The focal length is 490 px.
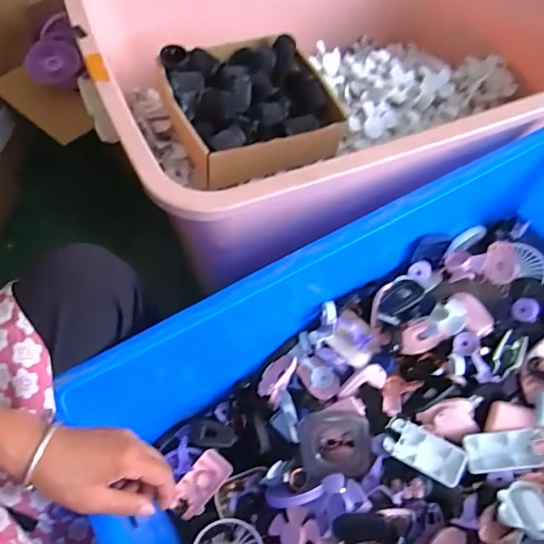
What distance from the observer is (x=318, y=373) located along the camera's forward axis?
63.5 cm

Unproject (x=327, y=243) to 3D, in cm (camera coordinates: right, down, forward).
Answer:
(5.9, -2.8, 51.9)

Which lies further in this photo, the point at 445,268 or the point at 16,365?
the point at 445,268

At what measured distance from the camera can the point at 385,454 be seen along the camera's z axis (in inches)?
22.66

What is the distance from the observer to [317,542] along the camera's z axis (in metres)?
0.541

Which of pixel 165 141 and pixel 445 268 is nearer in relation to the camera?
pixel 445 268

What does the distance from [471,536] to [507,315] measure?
28.7 centimetres

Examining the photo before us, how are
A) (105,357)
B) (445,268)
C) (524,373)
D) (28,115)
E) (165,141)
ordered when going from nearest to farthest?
(105,357), (524,373), (445,268), (165,141), (28,115)

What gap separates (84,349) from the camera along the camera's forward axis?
435mm

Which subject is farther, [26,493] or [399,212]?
[399,212]

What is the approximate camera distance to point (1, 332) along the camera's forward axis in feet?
1.346

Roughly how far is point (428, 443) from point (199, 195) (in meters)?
0.394

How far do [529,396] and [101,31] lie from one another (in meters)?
0.781

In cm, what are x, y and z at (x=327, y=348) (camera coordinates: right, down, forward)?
(7.3, 10.1, 62.9)

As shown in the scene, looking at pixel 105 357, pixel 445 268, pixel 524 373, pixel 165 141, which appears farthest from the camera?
pixel 165 141

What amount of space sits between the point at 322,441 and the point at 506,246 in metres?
0.386

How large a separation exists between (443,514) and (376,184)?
0.415 meters

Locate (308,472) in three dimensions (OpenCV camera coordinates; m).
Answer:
(0.047, 0.258, 0.599)

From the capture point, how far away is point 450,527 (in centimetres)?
54.3

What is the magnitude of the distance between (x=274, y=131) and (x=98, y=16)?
0.320m

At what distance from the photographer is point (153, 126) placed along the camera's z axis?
0.768 meters

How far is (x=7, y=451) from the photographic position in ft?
1.130

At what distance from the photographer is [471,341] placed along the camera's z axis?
1.965ft
